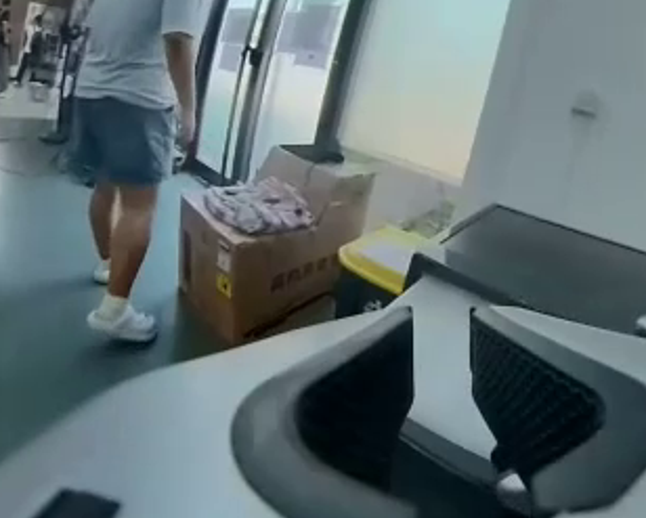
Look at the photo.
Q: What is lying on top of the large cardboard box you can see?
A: A folded, patterned piece of fabric is lying on top of the cardboard box.
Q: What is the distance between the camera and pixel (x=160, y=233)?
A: 196 cm
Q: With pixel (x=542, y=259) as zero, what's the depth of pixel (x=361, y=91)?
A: 119 cm
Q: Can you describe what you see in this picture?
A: Beyond your black gripper jaws and a white surface, a person in shorts and white shoes is near a glass door in a room with a cardboard box, a bin and a dark flat-topped object.
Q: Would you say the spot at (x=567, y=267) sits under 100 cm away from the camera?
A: yes
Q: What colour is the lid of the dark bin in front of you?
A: The lid of the bin is yellow.
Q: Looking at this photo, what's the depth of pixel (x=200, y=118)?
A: 278 cm
